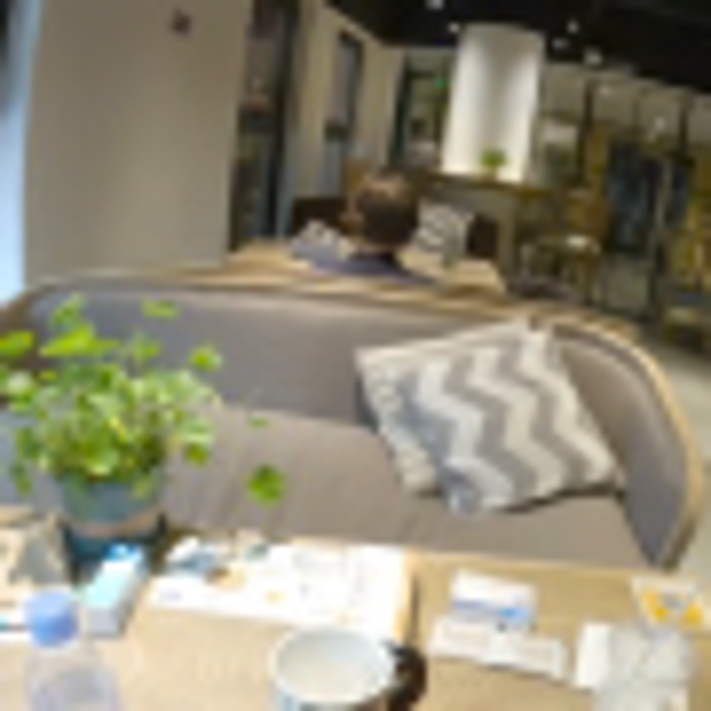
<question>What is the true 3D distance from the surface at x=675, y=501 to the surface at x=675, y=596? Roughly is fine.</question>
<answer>0.5m</answer>
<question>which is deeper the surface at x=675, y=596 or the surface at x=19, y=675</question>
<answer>The surface at x=675, y=596</answer>
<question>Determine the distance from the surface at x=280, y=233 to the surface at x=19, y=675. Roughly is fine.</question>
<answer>4.6m</answer>
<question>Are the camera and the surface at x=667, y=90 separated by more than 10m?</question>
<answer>Nope</answer>
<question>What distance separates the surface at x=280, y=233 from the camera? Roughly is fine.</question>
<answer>5.0m</answer>
